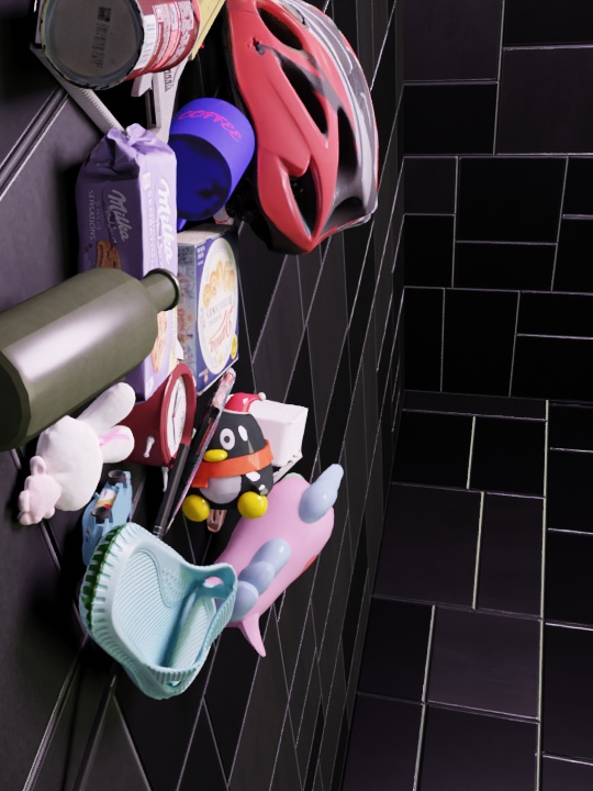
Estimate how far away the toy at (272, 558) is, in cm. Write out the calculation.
Endpoints: (336, 463), (242, 633)
Real size ~ 21.5 cm
Size in pixels = sqrt((336 - 242)**2 + (633 - 463)**2) = 194 px
Focal length ~ 1010 px
Depth = focal length * real size / size in pixels = 1010 * 21.5 / 194 = 111.9 cm
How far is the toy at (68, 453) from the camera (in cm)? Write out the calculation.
Endpoints: (132, 389), (18, 521)
Real size ~ 12.3 cm
Size in pixels = sqrt((132 - 18)**2 + (521 - 389)**2) = 174 px
Depth = focal length * real size / size in pixels = 1010 * 12.3 / 174 = 71.4 cm
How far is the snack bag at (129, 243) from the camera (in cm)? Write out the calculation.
Endpoints: (133, 124), (138, 400)
Real size ~ 20.9 cm
Size in pixels = sqrt((138 - 133)**2 + (400 - 124)**2) = 276 px
Depth = focal length * real size / size in pixels = 1010 * 20.9 / 276 = 76.5 cm
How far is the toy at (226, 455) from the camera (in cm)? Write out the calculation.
Endpoints: (262, 398), (208, 528)
Real size ~ 14.5 cm
Size in pixels = sqrt((262 - 208)**2 + (528 - 398)**2) = 141 px
Depth = focal length * real size / size in pixels = 1010 * 14.5 / 141 = 103.9 cm
